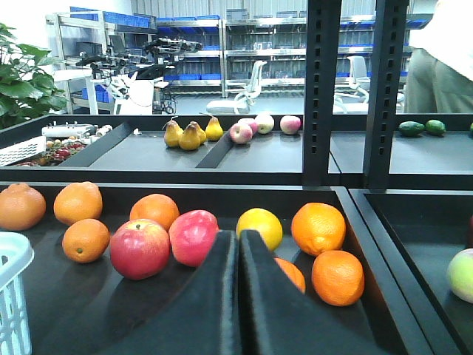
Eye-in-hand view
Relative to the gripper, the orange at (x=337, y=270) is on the right.
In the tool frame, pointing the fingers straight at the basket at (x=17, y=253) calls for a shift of 235 mm left and 159 mm down.
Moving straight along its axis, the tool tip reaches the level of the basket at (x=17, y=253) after 237 mm.
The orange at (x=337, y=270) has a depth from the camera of 505 mm.
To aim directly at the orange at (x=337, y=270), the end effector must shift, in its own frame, down.
